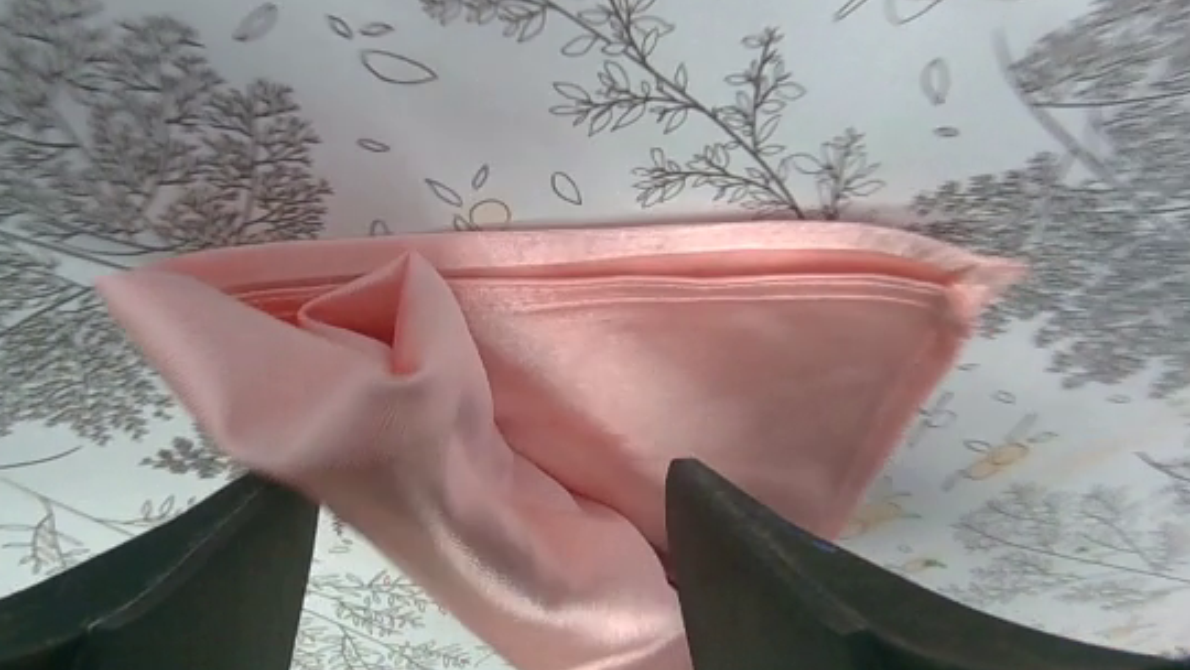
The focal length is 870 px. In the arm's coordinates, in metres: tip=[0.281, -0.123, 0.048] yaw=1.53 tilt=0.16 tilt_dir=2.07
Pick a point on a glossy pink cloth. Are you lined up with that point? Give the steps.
Glossy pink cloth: pixel (485, 397)
Going straight down, the gripper lands at: (475, 393)
Error right in the picture ~ 0.003 m
Error up in the picture ~ -0.009 m
Picture right, in the arm's axes = (cos(yaw), sin(yaw)) = (cos(1.53), sin(1.53)) = (0.041, 0.999)
Picture up, in the arm's axes = (-sin(yaw), cos(yaw)) = (-0.999, 0.041)
Move = error right * picture right + error up * picture up = 0.003 * (0.041, 0.999) + (-0.009) * (-0.999, 0.041) = (0.009, 0.003) m
New position = tip + move = (0.281, -0.123) + (0.009, 0.003) = (0.290, -0.120) m
Length of the move = sqrt(0.009**2 + 0.003**2) = 0.009 m
Lined up (within 0.02 m)? 0.009 < 0.02, so yes
